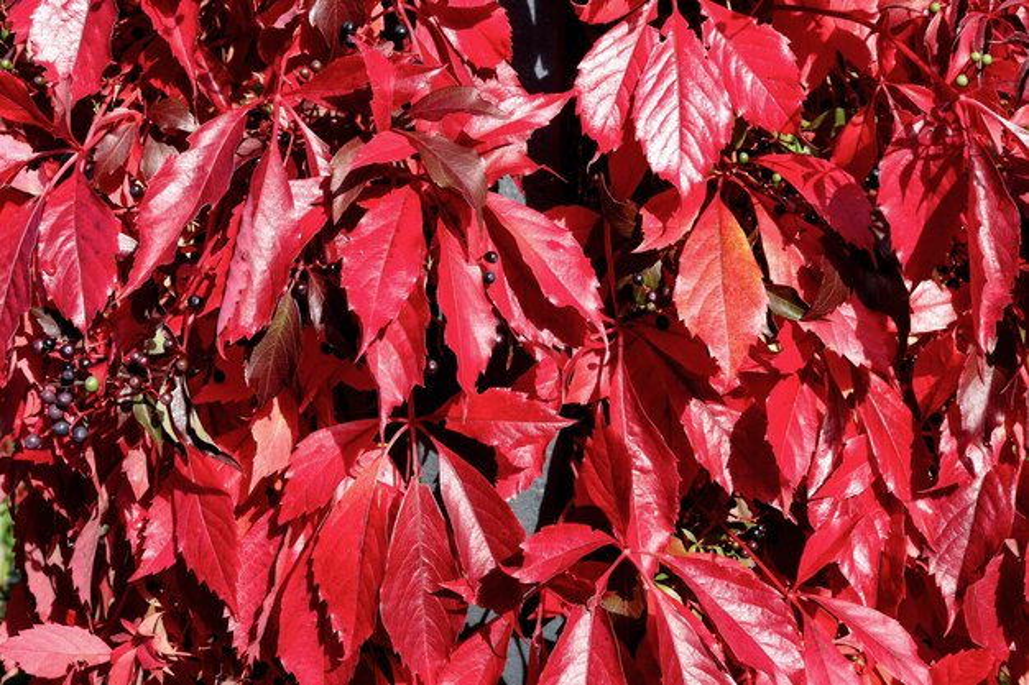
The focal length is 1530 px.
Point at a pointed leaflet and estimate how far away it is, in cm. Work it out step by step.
Pixel: (990, 245)
Endpoints: (982, 147), (992, 350)
Apparent size = sqrt((992 - 982)^2 + (350 - 147)^2) = 203 px
True size: about 10.0 cm
Distance = focal length * true size / apparent size = 1530 * 10.0 / 203 = 75.4 cm
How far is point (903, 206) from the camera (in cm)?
77.9
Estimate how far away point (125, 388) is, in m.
0.772
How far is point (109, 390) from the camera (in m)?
0.783
